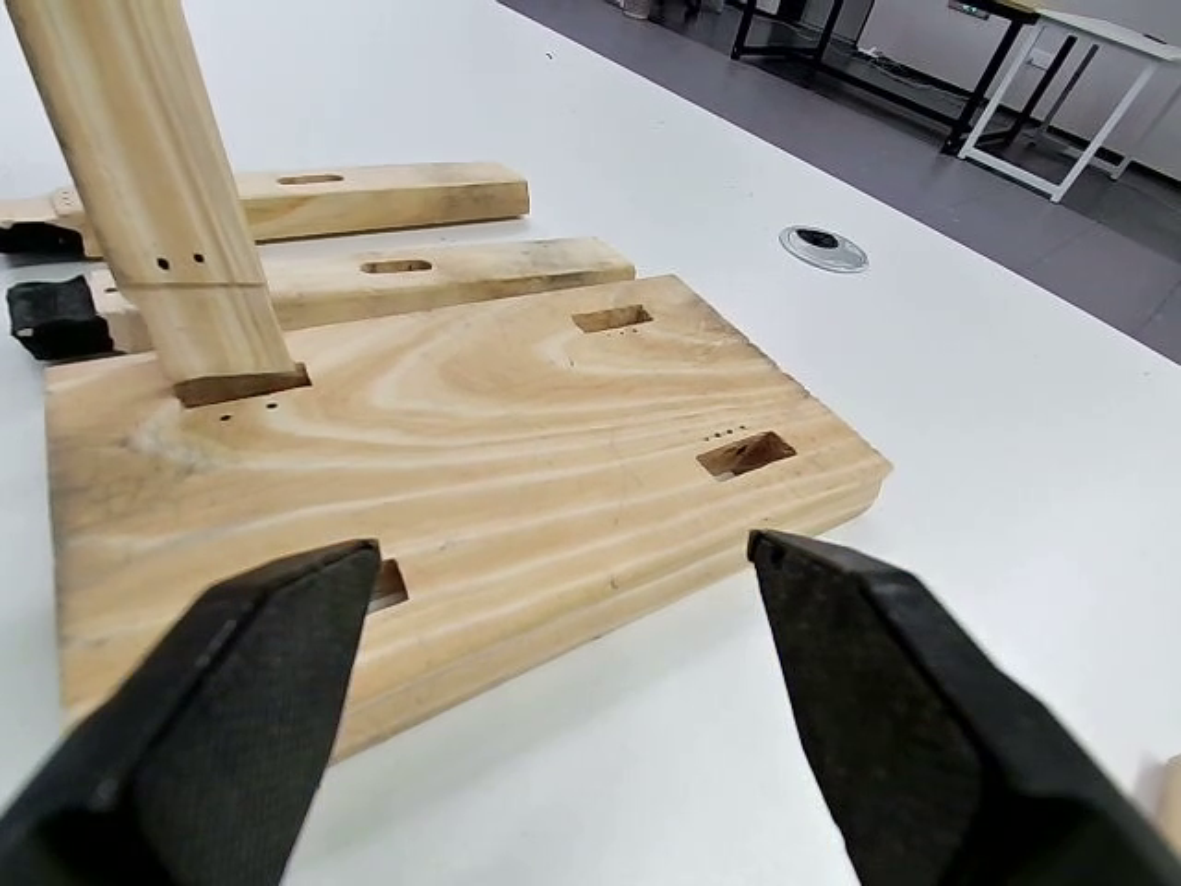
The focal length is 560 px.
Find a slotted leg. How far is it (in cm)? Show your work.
Pixel: (155, 203)
Edges: (86, 215), (229, 166)
Apparent span = √((229 − 86)² + (215 − 166)²) = 151 px
Actual span ≈ 3.5 cm
Distance = focal length × actual span ÷ apparent span = 560 × 3.5 ÷ 151 = 13.0 cm
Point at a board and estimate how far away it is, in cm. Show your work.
Pixel: (499, 443)
Edges: (57, 585), (883, 457)
Apparent span = √((883 − 57)² + (585 − 457)²) = 836 px
Actual span ≈ 23.5 cm
Distance = focal length × actual span ÷ apparent span = 560 × 23.5 ÷ 836 = 15.7 cm
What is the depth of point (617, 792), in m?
0.143
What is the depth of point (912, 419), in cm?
25.8
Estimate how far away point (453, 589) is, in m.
0.137
